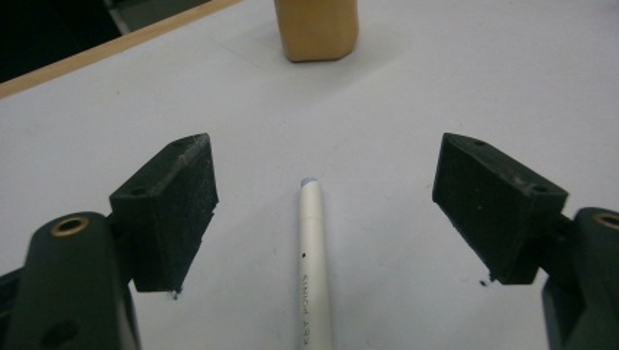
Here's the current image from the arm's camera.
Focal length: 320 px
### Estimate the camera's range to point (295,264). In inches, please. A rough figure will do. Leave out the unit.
6

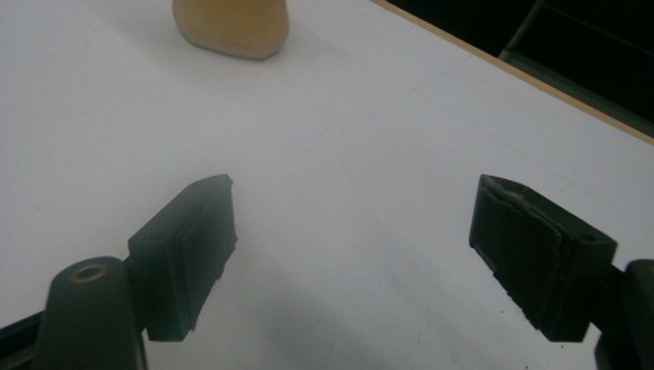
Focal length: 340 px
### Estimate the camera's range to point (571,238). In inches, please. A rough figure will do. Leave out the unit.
3

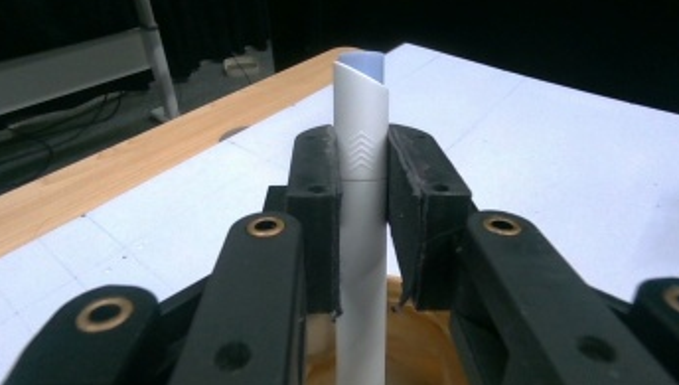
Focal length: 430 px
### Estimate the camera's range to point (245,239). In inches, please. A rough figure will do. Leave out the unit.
3

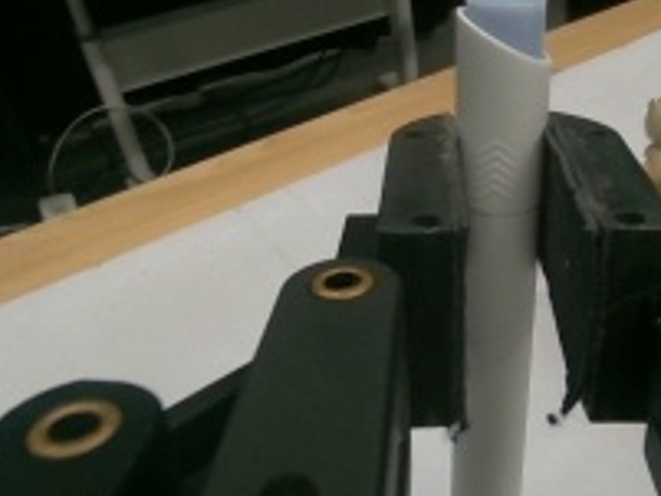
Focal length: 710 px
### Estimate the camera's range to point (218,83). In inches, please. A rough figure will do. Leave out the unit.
83

